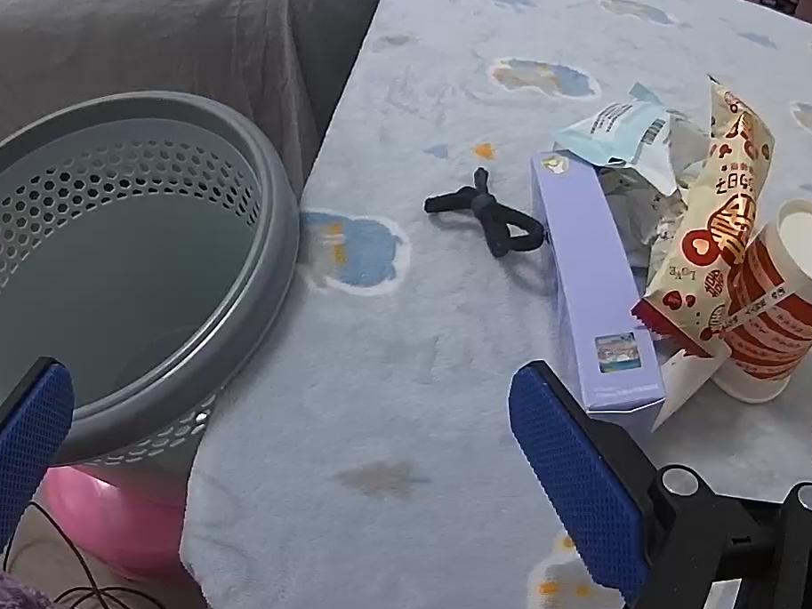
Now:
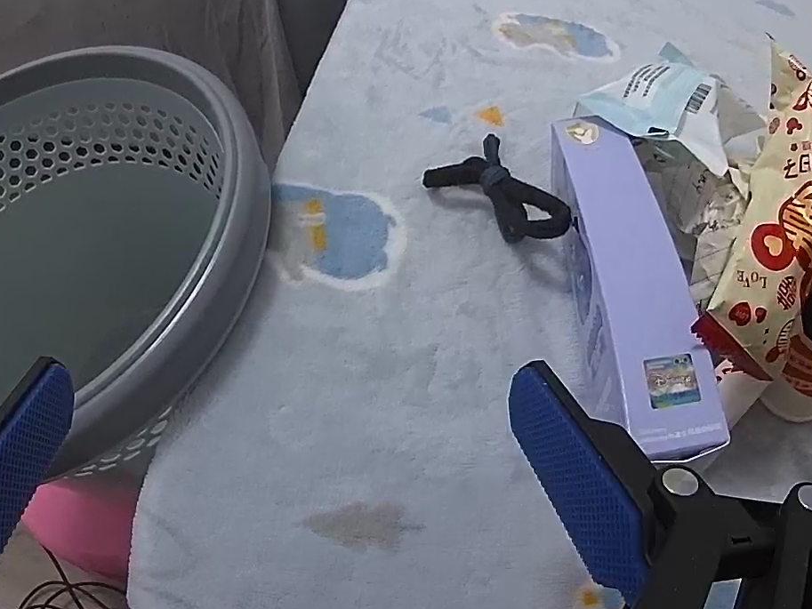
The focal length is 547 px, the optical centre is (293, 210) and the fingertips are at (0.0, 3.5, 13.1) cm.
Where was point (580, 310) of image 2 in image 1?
[553, 308]
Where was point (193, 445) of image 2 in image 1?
[241, 417]
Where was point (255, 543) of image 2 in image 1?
[294, 495]
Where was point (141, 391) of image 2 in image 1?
[193, 379]
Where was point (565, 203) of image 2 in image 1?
[539, 222]
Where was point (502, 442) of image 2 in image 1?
[495, 412]
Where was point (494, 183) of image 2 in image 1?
[483, 208]
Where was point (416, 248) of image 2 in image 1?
[420, 261]
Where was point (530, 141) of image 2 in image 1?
[520, 170]
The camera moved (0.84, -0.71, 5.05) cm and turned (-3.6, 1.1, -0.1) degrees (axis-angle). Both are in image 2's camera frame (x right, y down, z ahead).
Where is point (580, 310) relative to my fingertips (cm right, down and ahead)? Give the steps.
Match in image 1: (553, 308)
Lens distortion: too large to triangulate
Estimated depth ≈ 18.3 cm
Right of the camera ≈ 10.8 cm
Down from the camera ≈ 3.8 cm
From the fingertips = (right, down, depth) − fingertips = (10.8, 3.8, 18.3) − (0.0, 3.5, 13.1) = (10.8, 0.3, 5.2) cm
Is that point where the fingertips would close? no
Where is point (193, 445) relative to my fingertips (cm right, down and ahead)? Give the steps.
Match in image 1: (241, 417)
Lens distortion: too large to triangulate
Estimated depth ≈ 18.0 cm
Right of the camera ≈ -3.6 cm
Down from the camera ≈ 8.4 cm
From the fingertips = (right, down, depth) − fingertips = (-3.6, 8.4, 18.0) − (0.0, 3.5, 13.1) = (-3.6, 4.9, 4.9) cm
Is that point where the fingertips would close? no
